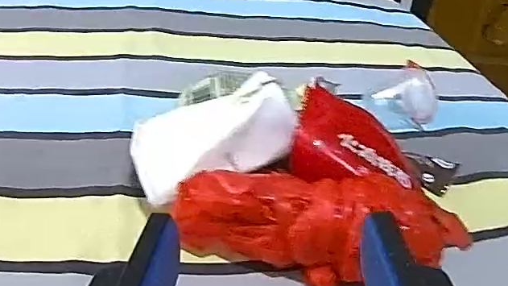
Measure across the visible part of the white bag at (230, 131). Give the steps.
True size ≈ 8.2 cm
Opposite edges: (137, 171), (291, 106)
Size in the image = sqrt((291 - 137)^2 + (171 - 106)^2) = 167 px
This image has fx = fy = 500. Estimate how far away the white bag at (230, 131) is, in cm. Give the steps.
Depth = focal length * true size / size in the image = 500 * 8.2 / 167 = 24.6 cm
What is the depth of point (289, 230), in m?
0.206
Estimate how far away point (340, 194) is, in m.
0.207
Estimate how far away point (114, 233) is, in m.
0.225
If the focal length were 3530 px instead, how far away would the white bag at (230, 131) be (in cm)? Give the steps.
Depth = focal length * true size / size in the image = 3530 * 8.2 / 167 = 173.3 cm
